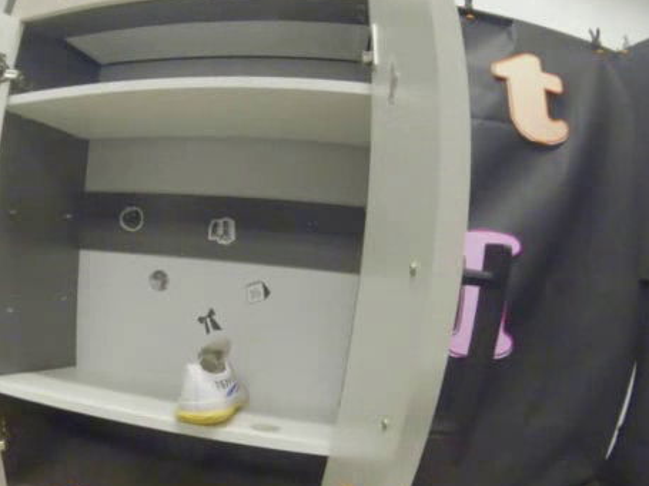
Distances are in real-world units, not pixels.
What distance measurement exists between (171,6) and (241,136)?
270 millimetres

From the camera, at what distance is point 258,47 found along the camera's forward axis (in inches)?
26.78

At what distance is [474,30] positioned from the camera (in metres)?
1.00

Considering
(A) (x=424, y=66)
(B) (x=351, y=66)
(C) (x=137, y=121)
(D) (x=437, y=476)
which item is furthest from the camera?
(D) (x=437, y=476)

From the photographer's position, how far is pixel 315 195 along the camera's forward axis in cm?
75.2

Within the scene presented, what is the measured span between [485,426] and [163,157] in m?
0.94

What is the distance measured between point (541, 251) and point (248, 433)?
79.0 cm

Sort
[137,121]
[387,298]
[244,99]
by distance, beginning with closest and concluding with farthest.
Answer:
[387,298]
[244,99]
[137,121]

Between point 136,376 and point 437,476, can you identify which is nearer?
point 136,376

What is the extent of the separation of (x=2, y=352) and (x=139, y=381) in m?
0.29

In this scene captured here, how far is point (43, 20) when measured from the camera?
0.48 meters

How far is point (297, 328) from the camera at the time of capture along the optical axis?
2.452ft

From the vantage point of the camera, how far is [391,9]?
34.5 cm

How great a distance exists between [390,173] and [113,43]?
1.791 ft

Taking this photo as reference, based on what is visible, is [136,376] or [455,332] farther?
[455,332]

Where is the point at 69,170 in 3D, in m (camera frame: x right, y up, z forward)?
(-0.413, 0.155, 0.674)

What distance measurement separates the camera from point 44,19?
1.572ft

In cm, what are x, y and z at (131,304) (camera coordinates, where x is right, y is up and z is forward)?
(-33.7, -11.8, 74.6)

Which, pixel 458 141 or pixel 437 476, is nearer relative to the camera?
pixel 458 141

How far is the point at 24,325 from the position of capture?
563mm

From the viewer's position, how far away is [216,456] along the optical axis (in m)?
0.73

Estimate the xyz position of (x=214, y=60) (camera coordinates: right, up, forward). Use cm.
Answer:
(-16.8, 37.1, 73.6)

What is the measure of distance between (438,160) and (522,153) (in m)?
0.88
